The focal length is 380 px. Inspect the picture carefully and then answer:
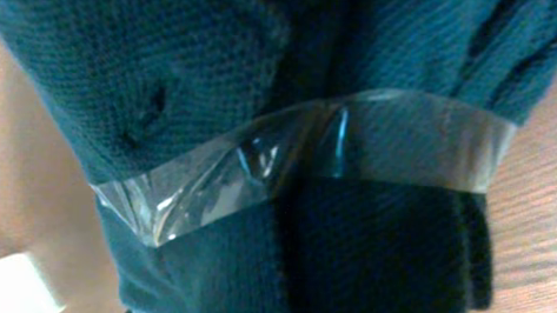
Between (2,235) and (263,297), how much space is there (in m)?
0.419

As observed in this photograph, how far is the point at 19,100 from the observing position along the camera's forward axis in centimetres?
30.2

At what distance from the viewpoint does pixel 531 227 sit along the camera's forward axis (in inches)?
6.52

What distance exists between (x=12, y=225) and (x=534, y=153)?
0.422 m

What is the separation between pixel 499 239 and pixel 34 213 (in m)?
0.360

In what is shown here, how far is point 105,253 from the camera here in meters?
0.302

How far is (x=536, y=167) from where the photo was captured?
160mm

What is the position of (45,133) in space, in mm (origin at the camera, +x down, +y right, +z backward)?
(-19, -188, -297)

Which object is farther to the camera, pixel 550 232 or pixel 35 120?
pixel 35 120

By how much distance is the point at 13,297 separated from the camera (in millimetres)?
351

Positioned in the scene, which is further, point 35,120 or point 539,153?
point 35,120

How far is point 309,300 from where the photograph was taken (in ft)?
0.227

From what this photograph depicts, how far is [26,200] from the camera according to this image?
33.5 cm

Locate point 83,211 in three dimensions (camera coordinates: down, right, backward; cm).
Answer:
(4.5, -16.0, -30.1)

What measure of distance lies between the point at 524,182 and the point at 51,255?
370mm

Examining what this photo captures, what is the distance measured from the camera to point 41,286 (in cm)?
35.8

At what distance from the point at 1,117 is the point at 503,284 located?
1.260 feet

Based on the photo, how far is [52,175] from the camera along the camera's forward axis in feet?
1.010

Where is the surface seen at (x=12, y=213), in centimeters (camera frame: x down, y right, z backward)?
(5.5, -25.8, -35.2)

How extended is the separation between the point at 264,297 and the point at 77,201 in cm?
28.4
